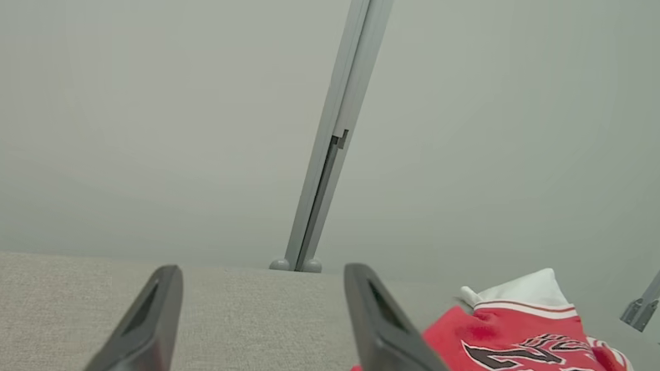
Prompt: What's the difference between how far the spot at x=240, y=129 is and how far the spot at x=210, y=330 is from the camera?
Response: Subtracting the depth of the spot at x=210, y=330 from that of the spot at x=240, y=129 gives 35.6 cm.

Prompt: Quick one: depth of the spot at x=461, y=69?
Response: From the viewpoint of this photo, the spot at x=461, y=69 is 79.7 cm away.

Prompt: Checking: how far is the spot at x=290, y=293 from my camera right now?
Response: From the viewpoint of this photo, the spot at x=290, y=293 is 43.4 cm away.

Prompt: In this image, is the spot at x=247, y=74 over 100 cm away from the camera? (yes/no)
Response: no

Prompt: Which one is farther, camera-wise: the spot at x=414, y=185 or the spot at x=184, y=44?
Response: Checking the spot at x=414, y=185 against the spot at x=184, y=44, the farther from the camera turns out to be the spot at x=414, y=185.

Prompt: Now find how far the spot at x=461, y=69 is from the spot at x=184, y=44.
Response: The segment joining the spot at x=184, y=44 and the spot at x=461, y=69 has a length of 48.1 cm.

